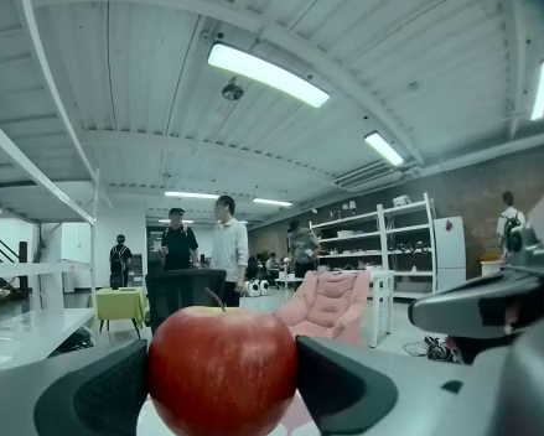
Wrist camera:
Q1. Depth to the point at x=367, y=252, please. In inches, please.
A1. That's 158.5 inches.

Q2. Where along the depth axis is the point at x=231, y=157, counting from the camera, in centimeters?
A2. The depth is 296.1 centimeters.

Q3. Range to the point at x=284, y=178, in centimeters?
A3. It's about 441.7 centimeters away.

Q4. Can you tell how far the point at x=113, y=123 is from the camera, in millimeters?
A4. Maybe 1786 millimeters.

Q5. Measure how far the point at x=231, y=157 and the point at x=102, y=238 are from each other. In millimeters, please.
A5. Straight line: 3610 millimeters.

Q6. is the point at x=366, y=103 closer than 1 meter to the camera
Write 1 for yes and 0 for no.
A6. 0

